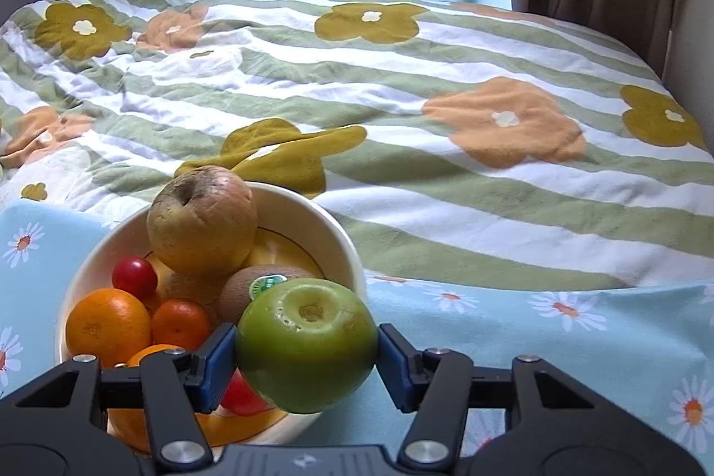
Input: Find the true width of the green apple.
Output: About 4.4 cm
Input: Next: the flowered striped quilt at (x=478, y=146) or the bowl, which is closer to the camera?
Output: The bowl
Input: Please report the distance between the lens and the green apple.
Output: About 11.8 cm
